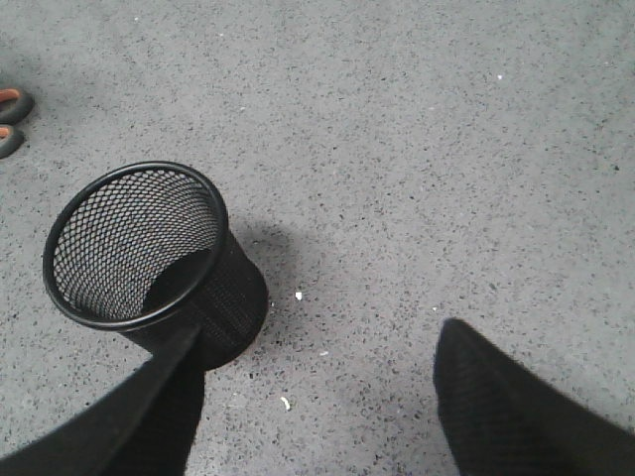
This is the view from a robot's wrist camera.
How much lateral travel brings the tool tip in line with the scissors seen at (12, 138)? (Unit: m) Round it.
Answer: left 0.25 meters
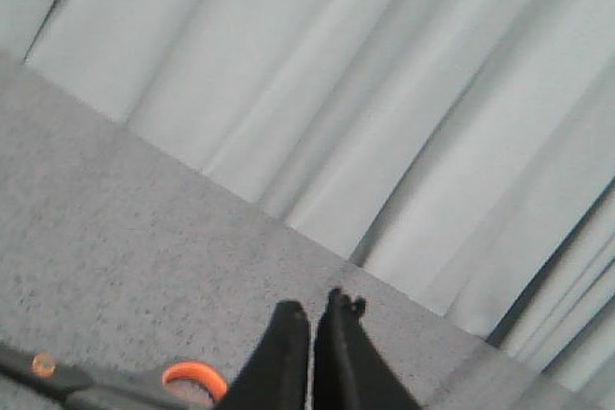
How much lateral travel brings the tool tip in line with the scissors seen at (135, 406)? (Unit: m) Round it.
Answer: left 0.08 meters
